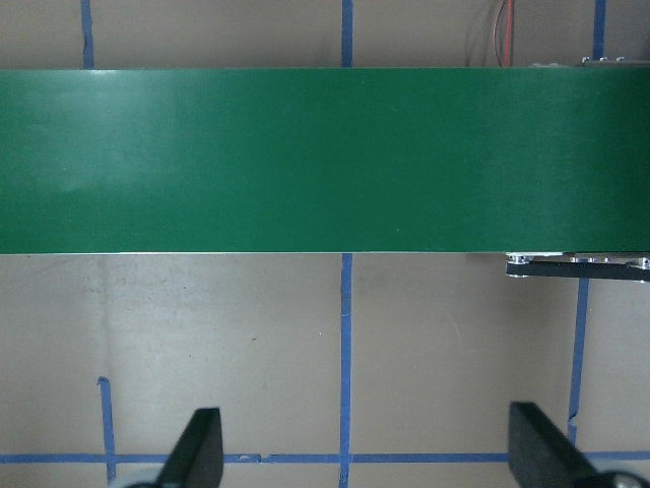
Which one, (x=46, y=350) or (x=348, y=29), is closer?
(x=348, y=29)

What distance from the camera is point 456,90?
37.4cm

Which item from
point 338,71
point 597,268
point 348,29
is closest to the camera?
point 338,71

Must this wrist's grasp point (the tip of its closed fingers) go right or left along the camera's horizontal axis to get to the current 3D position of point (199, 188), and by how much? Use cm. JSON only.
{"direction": "left", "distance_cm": 11.5}

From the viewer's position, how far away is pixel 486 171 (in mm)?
384

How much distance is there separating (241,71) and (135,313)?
0.857 feet

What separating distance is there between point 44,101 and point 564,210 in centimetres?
43.1

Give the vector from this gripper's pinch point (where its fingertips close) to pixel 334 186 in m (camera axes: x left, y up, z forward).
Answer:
(0.006, 0.104, 0.224)

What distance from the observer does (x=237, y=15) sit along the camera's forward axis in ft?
1.433

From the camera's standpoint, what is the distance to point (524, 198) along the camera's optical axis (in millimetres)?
388

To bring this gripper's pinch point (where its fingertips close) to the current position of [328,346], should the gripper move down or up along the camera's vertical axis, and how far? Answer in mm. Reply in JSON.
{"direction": "down", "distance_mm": 46}

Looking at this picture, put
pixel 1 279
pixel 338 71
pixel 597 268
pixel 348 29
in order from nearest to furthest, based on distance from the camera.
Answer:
pixel 338 71
pixel 597 268
pixel 348 29
pixel 1 279

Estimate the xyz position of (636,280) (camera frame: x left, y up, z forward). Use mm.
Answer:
(-265, -31, 404)

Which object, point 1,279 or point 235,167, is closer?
point 235,167

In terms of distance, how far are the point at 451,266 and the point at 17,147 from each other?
397mm

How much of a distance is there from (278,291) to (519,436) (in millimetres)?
352

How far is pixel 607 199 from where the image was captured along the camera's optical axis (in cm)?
39.0

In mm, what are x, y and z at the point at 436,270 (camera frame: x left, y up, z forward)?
(-108, -27, 470)

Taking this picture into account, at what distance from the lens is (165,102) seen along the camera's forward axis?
0.375 metres

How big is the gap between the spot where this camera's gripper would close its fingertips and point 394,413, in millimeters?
355

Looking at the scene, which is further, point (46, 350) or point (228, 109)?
point (46, 350)

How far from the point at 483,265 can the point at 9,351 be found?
0.487 metres

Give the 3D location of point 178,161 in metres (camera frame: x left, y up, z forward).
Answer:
(0.120, 0.067, 0.382)

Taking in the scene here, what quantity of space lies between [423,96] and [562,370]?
317 millimetres

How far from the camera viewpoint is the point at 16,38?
1.436 feet

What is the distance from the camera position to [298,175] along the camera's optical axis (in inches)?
15.09

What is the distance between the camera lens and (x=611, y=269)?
1.333 ft
